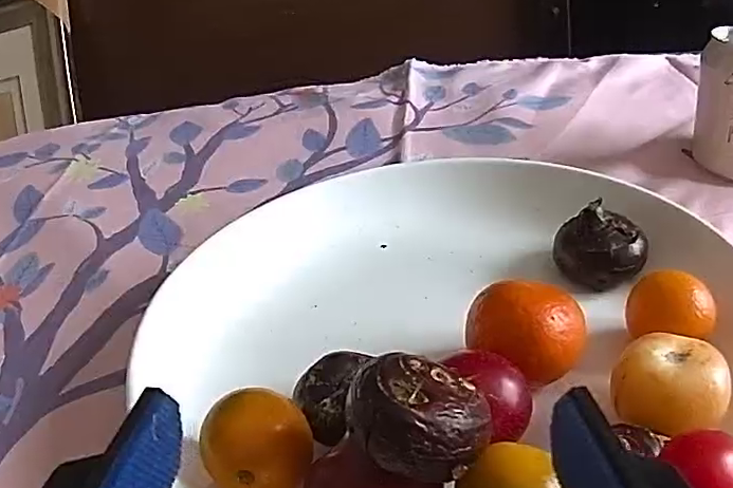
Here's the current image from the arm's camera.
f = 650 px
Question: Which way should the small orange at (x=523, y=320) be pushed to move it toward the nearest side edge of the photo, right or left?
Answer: right

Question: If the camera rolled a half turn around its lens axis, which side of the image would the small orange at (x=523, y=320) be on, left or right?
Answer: left

